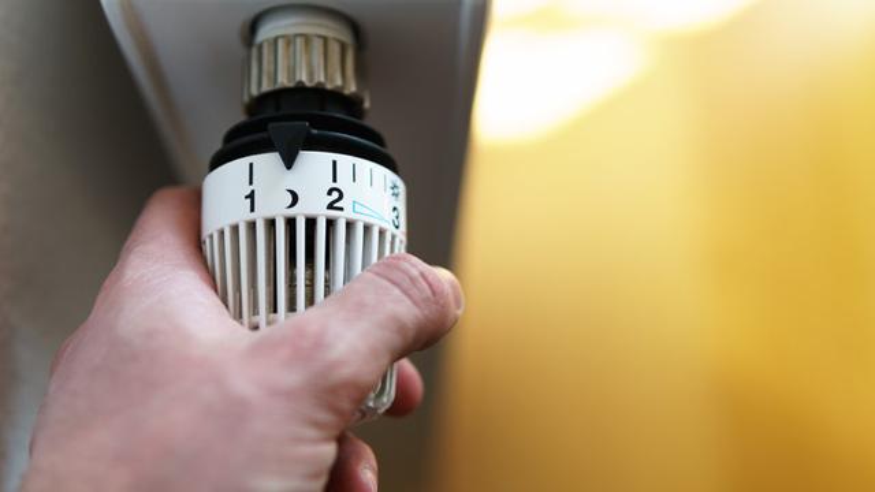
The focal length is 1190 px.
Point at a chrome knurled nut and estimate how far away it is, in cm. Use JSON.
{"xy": [301, 66], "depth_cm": 31.3}
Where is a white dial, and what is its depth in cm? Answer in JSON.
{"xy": [305, 192], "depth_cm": 28.9}
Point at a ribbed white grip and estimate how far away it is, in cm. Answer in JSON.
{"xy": [300, 235], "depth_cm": 28.8}
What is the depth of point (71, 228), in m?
0.339
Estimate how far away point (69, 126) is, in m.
0.335
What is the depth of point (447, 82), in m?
0.339
